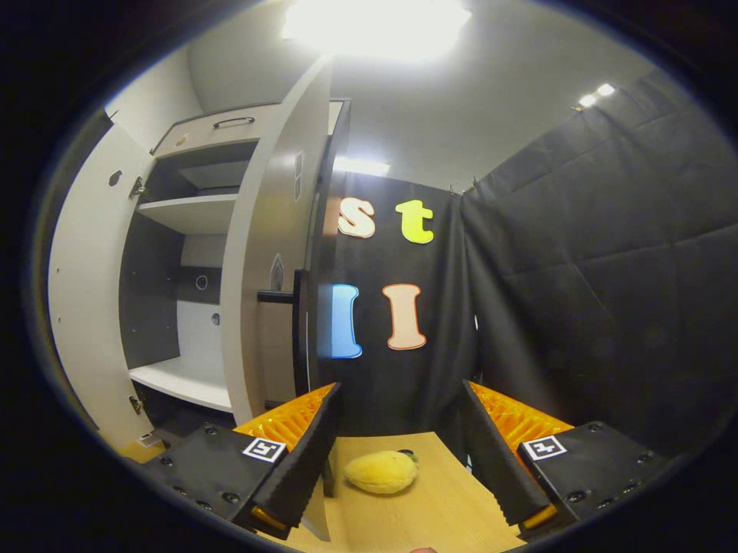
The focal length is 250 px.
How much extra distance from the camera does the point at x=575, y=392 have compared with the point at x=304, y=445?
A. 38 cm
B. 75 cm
A
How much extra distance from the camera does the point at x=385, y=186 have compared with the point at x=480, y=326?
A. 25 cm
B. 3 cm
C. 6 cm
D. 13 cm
A
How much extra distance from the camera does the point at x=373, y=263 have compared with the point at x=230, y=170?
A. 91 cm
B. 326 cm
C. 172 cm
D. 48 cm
D
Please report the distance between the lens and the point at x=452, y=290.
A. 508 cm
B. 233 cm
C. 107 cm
C
